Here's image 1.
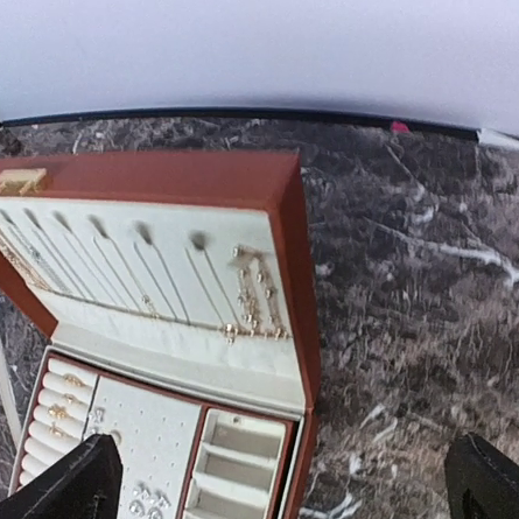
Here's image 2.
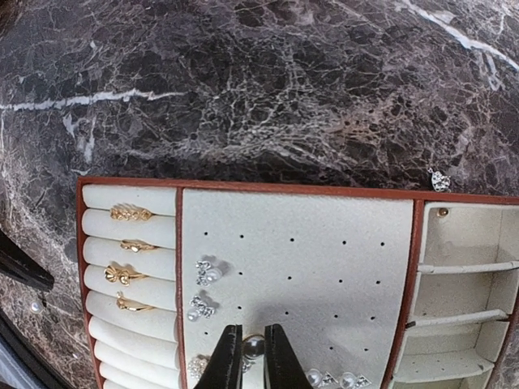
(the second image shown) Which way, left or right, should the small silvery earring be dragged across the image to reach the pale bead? Right
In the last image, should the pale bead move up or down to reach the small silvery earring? Up
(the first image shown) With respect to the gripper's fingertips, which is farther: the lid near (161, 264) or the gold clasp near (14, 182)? The gold clasp
